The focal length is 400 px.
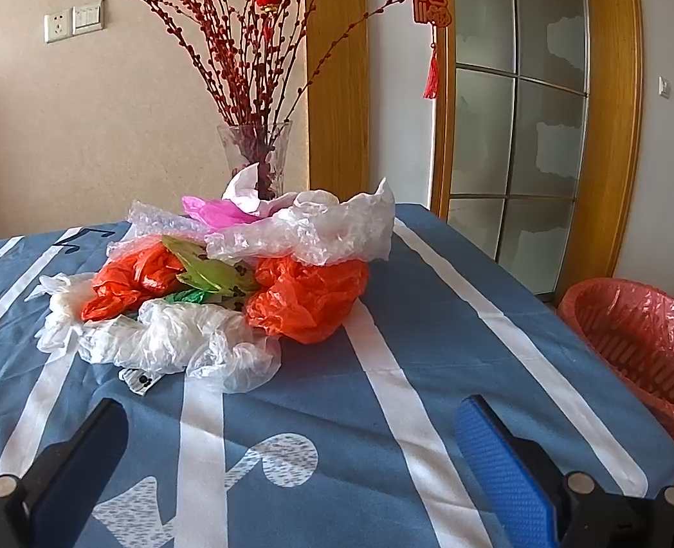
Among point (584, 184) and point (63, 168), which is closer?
point (63, 168)

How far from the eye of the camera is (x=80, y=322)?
0.284 m

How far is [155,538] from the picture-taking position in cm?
14.9

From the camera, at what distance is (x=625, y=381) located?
0.275 m

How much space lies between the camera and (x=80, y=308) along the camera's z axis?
30.1cm

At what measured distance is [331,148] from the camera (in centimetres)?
97.9

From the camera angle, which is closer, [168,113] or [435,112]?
[168,113]

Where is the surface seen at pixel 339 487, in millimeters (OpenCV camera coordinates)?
(4, 115, 191)

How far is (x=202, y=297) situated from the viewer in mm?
292

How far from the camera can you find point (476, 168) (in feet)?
4.725

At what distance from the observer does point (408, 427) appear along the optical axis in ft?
0.764

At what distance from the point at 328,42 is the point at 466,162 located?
0.771 metres

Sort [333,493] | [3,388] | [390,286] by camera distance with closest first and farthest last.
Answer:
[333,493]
[3,388]
[390,286]

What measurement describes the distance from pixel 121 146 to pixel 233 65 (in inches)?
19.54

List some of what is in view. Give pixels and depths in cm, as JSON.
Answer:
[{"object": "blue striped cloth", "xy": [328, 419], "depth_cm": 23.8}]

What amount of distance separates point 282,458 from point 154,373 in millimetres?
117

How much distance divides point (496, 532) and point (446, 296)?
0.250 meters

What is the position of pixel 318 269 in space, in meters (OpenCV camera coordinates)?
(-0.014, -0.003, 0.307)
